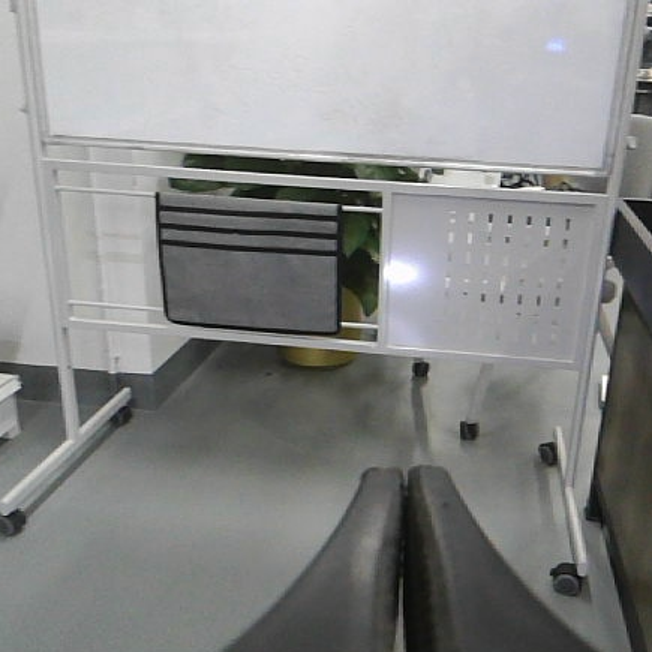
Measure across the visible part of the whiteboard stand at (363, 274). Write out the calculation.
Actual span ≈ 122.1 cm
Edge pixels: (46, 262), (600, 283)
Span in pixels = √((600 − 46)² + (283 − 262)²) = 554 px
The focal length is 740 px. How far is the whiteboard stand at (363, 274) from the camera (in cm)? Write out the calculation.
Depth = focal length × actual span / span in pixels = 740 × 122.1 / 554 = 163.1 cm
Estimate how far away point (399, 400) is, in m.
2.338
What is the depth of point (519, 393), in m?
2.425
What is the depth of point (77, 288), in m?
2.015
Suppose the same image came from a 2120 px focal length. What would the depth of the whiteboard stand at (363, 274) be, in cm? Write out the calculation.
Depth = focal length × actual span / span in pixels = 2120 × 122.1 / 554 = 467.2 cm
